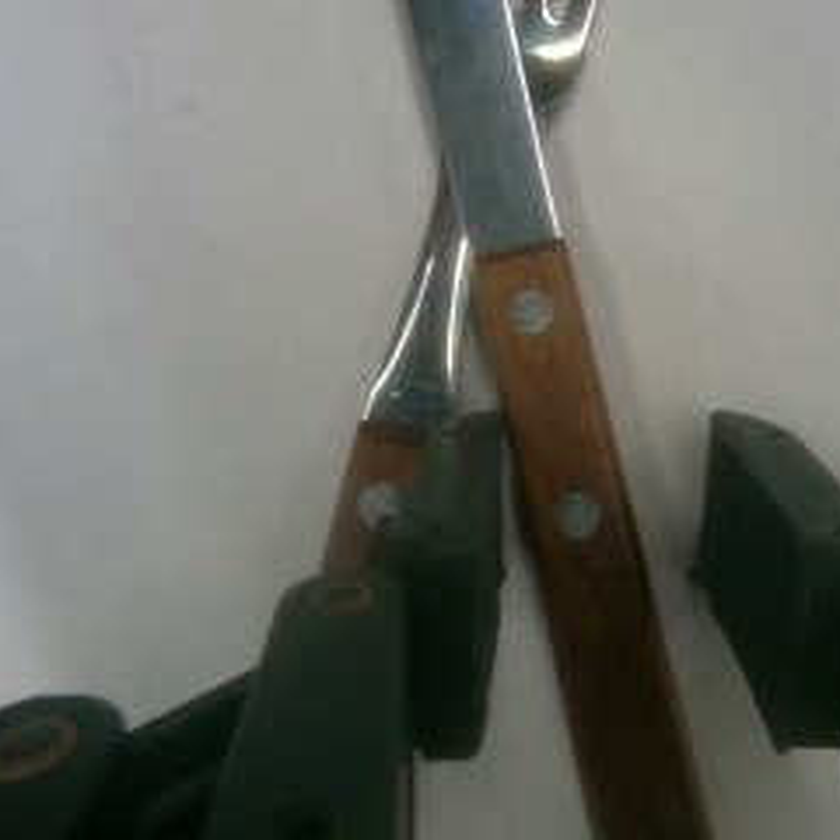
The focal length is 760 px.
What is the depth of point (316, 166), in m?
0.115
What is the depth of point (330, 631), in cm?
6.2
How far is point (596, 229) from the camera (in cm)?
11.3
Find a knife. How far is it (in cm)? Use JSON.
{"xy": [628, 733], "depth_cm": 8.8}
